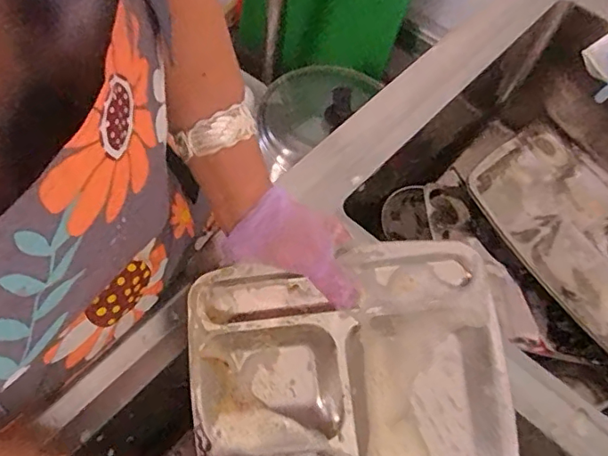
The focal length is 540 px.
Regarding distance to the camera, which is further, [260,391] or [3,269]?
[260,391]

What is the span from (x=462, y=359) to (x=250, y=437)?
0.602ft

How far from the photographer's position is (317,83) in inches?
43.47

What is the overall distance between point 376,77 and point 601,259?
66.5cm

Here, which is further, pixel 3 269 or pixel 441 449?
pixel 441 449

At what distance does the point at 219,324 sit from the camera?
1.416 ft

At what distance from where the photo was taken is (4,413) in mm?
338

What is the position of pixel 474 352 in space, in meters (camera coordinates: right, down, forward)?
(0.134, 0.100, 0.431)

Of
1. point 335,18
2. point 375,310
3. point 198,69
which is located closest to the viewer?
point 198,69

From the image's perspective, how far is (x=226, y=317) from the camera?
17.11 inches

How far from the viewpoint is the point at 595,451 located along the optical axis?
1.527 ft

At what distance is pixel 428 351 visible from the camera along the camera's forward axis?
446 mm

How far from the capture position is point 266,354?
0.454 meters

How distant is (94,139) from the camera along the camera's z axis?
0.683 feet

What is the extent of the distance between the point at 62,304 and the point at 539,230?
610 millimetres

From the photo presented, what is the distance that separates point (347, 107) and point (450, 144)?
22.2 centimetres

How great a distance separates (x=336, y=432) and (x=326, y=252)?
5.86 inches

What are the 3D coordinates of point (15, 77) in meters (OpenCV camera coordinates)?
(-0.103, -0.053, 0.191)

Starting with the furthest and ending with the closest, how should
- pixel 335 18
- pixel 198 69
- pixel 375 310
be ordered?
pixel 335 18 > pixel 375 310 > pixel 198 69

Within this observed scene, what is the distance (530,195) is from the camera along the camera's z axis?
2.481 ft

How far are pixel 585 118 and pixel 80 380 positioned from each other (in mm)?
858

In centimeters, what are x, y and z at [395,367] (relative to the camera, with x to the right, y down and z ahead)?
(7.6, 11.7, 44.8)

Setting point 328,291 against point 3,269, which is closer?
point 3,269
